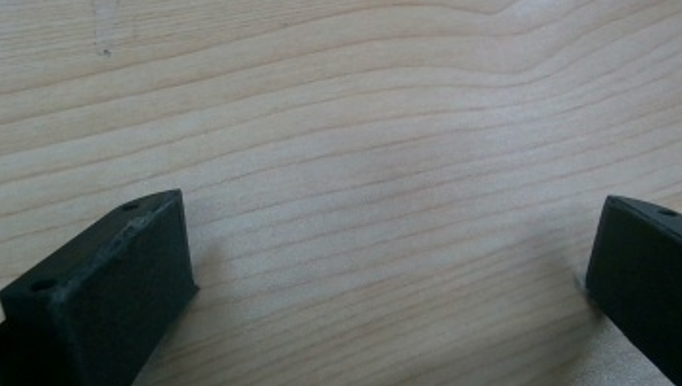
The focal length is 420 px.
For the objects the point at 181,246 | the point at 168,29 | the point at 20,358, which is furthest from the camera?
the point at 168,29

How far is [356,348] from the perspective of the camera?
9.0 cm

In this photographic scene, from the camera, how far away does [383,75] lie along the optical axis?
0.121m

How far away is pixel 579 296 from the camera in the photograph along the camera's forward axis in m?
0.095

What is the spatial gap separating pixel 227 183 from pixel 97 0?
0.082 m

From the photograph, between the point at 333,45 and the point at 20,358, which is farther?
the point at 333,45

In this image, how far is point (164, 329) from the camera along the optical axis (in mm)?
76

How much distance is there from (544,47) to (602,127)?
0.031 metres

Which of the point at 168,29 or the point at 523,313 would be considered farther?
the point at 168,29

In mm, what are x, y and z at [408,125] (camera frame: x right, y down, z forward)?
(18, -18, 114)

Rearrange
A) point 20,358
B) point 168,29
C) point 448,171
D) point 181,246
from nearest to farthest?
1. point 20,358
2. point 181,246
3. point 448,171
4. point 168,29

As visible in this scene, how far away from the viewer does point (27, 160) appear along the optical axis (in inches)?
4.31

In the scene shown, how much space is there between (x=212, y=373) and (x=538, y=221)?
8.4cm

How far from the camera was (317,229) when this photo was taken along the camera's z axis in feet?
0.334

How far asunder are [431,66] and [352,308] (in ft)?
0.242

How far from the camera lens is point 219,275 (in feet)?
0.319

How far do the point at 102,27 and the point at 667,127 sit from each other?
16.9 centimetres

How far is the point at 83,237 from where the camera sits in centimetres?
6.8

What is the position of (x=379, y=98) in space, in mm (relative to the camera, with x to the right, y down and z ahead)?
(11, -27, 118)

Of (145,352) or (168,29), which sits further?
(168,29)

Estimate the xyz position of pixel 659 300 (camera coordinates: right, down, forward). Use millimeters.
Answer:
(54, 18, 69)

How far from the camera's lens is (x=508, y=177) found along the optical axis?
0.107 meters

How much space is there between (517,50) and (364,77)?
48 millimetres
